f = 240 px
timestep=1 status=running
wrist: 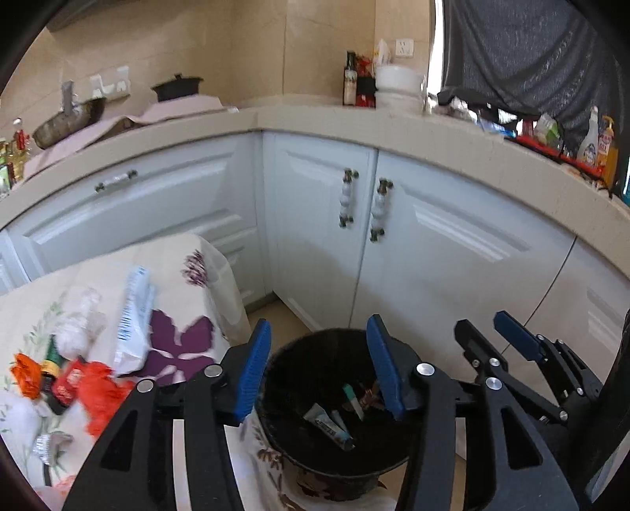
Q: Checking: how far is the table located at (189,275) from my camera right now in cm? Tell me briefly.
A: 25.5cm or so.
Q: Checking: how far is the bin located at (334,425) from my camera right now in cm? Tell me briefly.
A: Maybe 36.4cm.
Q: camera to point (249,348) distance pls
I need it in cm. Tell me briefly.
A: Roughly 9.3cm from the viewpoint.
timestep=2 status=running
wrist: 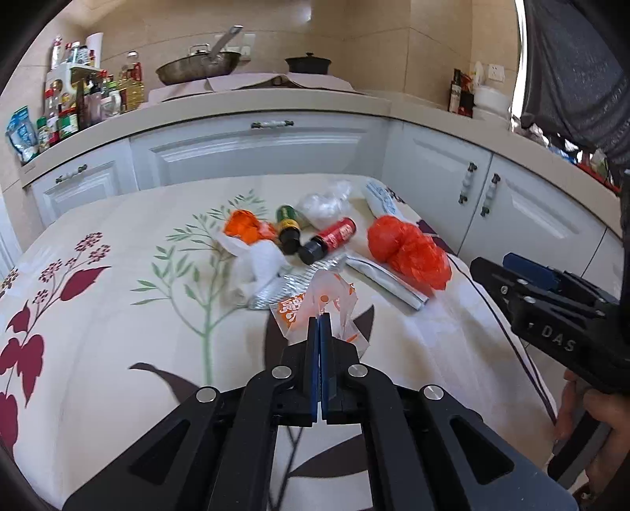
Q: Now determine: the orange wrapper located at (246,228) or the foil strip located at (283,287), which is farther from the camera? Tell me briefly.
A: My answer is the orange wrapper.
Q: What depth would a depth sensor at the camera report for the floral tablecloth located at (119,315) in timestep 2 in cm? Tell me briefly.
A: Depth: 15.5cm.
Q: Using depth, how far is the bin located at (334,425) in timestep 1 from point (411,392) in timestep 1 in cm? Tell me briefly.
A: Straight line: 38.5cm.
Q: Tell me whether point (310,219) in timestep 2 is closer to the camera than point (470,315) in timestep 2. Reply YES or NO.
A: NO
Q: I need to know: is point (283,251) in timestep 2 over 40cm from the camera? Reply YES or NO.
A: NO
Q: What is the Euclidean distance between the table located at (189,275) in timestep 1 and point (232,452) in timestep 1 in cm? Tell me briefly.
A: 20.1cm
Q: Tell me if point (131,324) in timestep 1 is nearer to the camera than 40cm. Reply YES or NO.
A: YES
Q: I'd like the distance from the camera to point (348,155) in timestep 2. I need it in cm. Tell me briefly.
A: Close to 73.1cm.
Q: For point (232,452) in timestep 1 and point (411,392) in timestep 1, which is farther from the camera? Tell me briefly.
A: I think point (232,452) in timestep 1.
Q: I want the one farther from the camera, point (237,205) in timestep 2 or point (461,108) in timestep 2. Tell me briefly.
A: Point (461,108) in timestep 2, I'd say.
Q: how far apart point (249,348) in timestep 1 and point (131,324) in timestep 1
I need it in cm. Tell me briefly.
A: About 14.7cm apart.
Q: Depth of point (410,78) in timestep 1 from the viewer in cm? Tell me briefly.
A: 57.0cm, roughly.
